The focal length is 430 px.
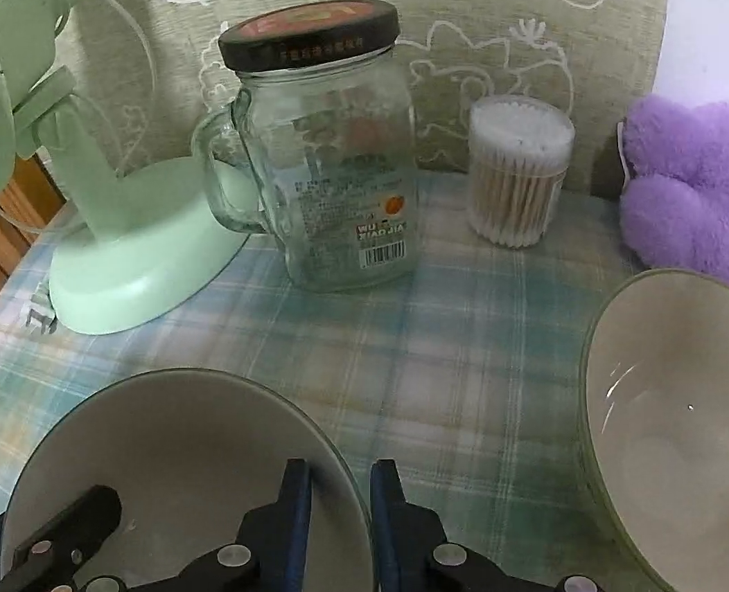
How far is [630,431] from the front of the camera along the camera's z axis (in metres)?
0.157

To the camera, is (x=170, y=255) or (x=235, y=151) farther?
(x=170, y=255)

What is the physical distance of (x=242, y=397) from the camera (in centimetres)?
12.0

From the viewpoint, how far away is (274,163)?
17.1 centimetres

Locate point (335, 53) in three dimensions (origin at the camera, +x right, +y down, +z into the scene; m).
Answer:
(-0.009, -0.086, 0.132)

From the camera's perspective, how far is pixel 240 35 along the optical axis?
139 mm

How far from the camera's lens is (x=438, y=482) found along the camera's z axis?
161 millimetres

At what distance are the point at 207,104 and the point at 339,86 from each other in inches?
8.01

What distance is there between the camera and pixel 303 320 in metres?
0.221

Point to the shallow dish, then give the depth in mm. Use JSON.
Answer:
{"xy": [175, 438], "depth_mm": 128}

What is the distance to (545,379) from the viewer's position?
187 millimetres

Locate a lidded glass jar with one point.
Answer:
(335, 183)

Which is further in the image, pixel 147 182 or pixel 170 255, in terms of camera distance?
pixel 147 182

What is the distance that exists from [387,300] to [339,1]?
0.153 m

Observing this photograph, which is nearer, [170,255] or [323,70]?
[323,70]

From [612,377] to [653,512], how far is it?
8.1cm

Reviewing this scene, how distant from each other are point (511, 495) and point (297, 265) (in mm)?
149

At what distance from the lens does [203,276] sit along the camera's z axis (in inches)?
9.68

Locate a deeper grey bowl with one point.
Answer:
(709,446)

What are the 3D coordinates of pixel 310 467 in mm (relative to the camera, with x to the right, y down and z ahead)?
(-14, 46, 107)
